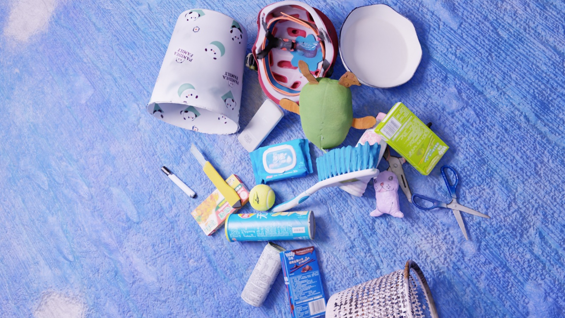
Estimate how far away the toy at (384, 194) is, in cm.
92.4
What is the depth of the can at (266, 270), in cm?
97.2
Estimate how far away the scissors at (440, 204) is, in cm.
90.2
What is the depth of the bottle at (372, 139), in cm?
93.6
